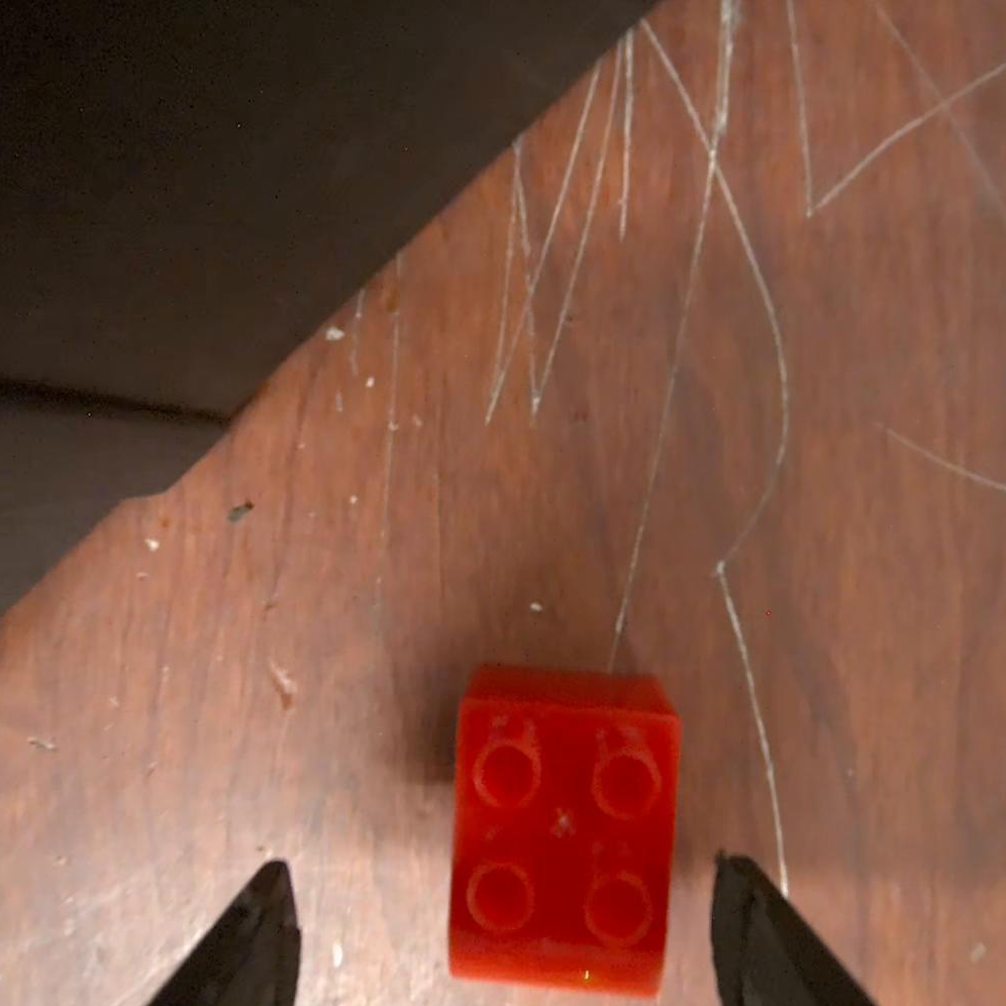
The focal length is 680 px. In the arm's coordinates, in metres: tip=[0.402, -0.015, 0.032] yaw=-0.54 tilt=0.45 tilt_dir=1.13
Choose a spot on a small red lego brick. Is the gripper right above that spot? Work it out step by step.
Small red lego brick: pixel (561, 833)
Going straight down, the gripper lands at: (516, 893)
Gap right in the picture: about 0.006 m
Gap up in the picture: about 0.007 m
Picture right, in the arm's axes = (cos(yaw), sin(yaw)) = (cos(-0.54), sin(-0.54)) = (0.858, -0.514)
Picture up, in the arm's axes = (-sin(yaw), cos(yaw)) = (0.514, 0.858)
Move = gap right * picture right + gap up * picture up = 0.006 * (0.858, -0.514) + 0.007 * (0.514, 0.858) = (0.009, 0.003) m
Goal = tip + move = (0.402, -0.015) + (0.009, 0.003) = (0.411, -0.012) m
Distance to move = sqrt(0.009^2 + 0.003^2) = 0.009 m
Lined up (within 0.02 m)? 0.009 < 0.02, so yes
